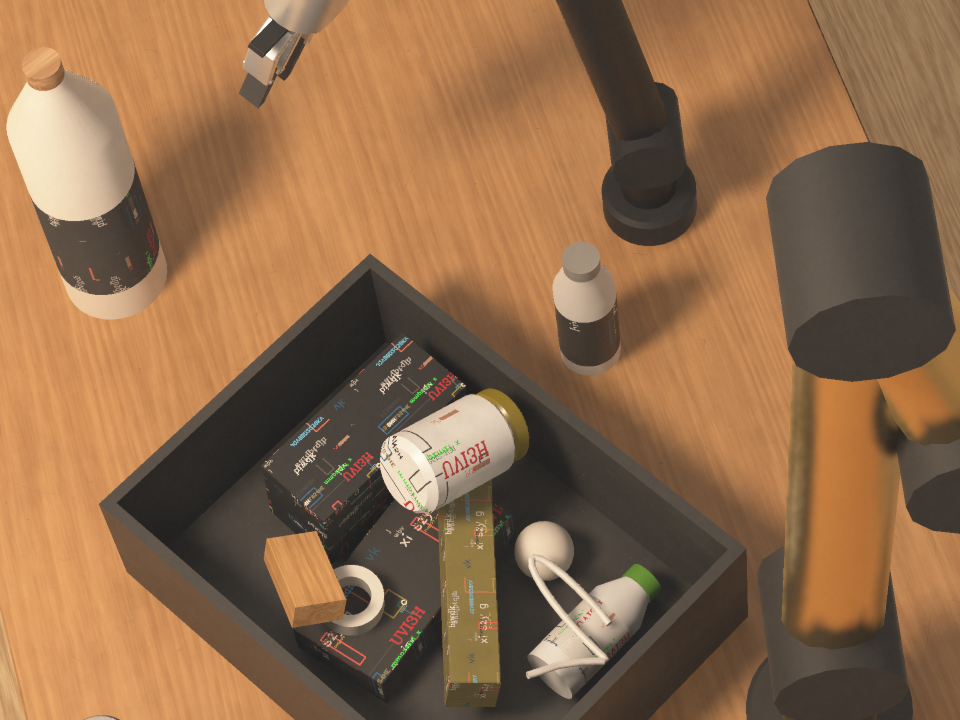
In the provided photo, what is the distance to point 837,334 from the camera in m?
1.775

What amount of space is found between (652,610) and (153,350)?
48.5 centimetres

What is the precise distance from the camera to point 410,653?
2.415 metres

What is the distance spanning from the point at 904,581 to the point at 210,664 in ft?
1.807

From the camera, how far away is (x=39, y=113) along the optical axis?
2.403m

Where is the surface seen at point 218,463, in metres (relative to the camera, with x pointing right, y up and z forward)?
(-0.209, -0.083, 2.492)

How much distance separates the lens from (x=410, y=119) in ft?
8.872

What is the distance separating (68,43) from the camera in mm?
2776

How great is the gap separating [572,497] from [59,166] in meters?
0.486

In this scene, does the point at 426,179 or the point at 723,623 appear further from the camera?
the point at 426,179

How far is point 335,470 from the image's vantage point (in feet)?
7.975

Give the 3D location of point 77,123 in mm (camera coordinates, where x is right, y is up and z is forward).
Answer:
(-312, 183, 2413)

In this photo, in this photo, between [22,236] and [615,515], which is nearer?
[615,515]

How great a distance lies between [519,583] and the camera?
2.469 meters

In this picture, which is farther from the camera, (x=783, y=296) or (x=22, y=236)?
(x=22, y=236)

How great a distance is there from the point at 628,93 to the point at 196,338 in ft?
1.425

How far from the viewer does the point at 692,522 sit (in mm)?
2354
